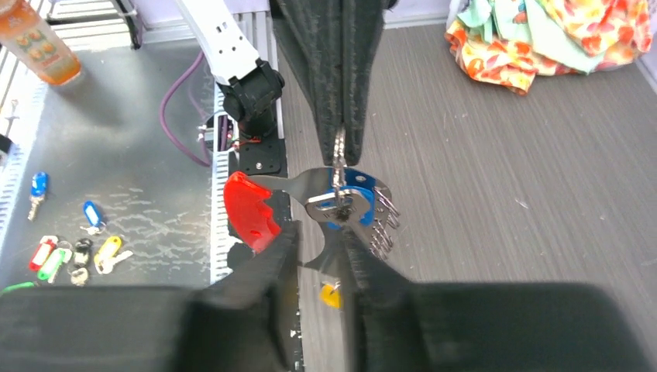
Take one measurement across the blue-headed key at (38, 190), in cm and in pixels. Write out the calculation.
True span ≈ 8.1 cm
Edge pixels: (34, 218), (41, 172)
Span in the image = √((41 − 34)² + (218 − 172)²) = 47 px
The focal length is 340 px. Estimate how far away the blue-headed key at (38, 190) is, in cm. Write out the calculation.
Depth = focal length × true span ÷ span in the image = 340 × 8.1 ÷ 47 = 58.6 cm
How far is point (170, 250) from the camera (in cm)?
51.8
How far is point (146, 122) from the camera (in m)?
0.625
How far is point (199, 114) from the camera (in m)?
0.629
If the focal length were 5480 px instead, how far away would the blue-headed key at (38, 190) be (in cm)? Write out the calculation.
Depth = focal length × true span ÷ span in the image = 5480 × 8.1 ÷ 47 = 944.4 cm
